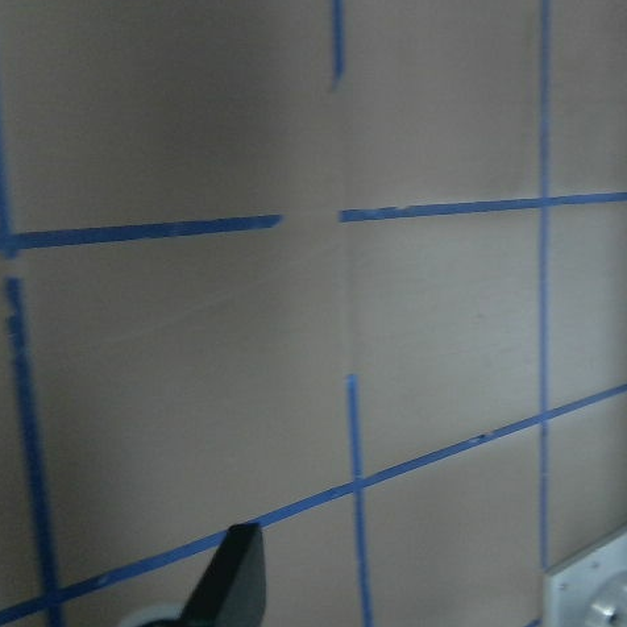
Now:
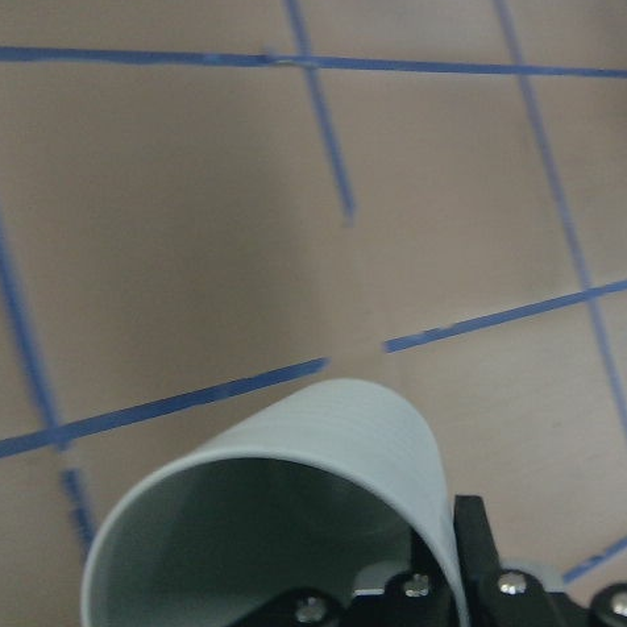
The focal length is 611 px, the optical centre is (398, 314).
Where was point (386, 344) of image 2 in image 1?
[342, 213]
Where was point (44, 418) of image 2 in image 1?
out of view
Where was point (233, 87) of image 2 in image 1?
out of view
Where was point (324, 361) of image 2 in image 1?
[279, 218]
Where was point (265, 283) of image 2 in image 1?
[230, 133]
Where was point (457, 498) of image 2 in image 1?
on the gripper
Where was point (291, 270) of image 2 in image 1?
[258, 124]
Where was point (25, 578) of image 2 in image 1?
out of view
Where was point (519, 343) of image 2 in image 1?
[466, 236]
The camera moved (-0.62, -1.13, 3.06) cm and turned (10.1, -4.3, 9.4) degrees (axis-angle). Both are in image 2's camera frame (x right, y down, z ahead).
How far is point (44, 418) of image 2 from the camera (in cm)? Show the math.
Same point in image 1: out of view, so can't triangulate
Depth ~ 36.3 cm
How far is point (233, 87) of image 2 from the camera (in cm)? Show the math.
Same point in image 1: out of view, so can't triangulate
Depth ~ 45.6 cm
